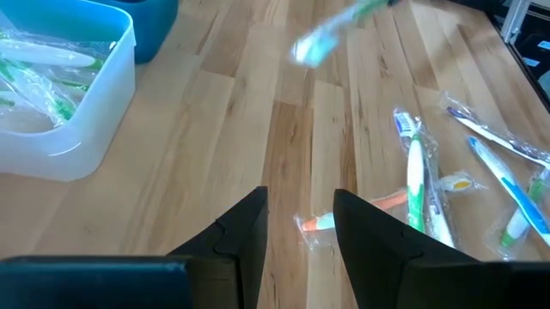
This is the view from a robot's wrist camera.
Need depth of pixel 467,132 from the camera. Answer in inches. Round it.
Around 14 inches.
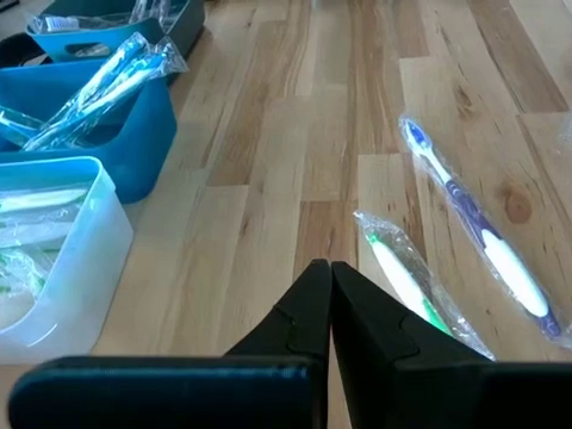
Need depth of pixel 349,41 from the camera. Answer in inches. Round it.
Around 18 inches.
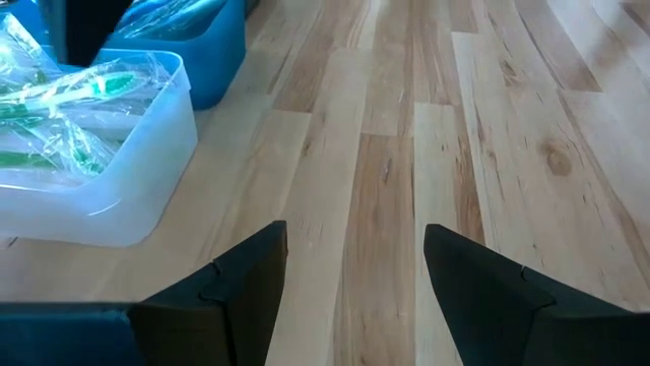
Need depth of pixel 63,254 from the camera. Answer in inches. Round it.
Around 8 inches.
